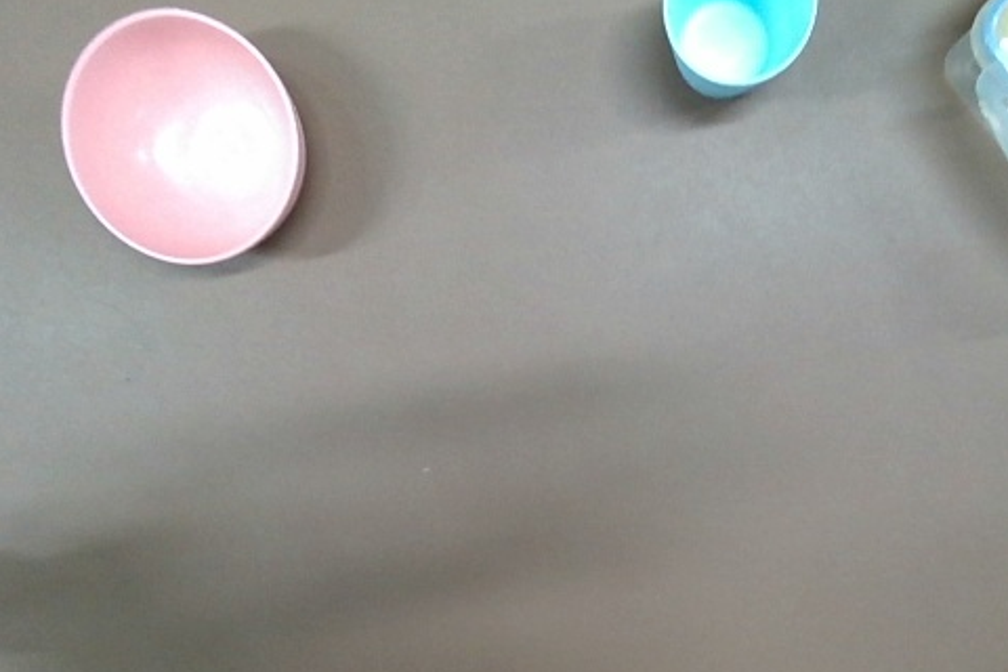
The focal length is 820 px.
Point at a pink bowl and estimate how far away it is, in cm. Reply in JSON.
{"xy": [181, 135], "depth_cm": 49.2}
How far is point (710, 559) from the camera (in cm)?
54.9
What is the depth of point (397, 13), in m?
0.483
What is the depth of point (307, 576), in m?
0.563
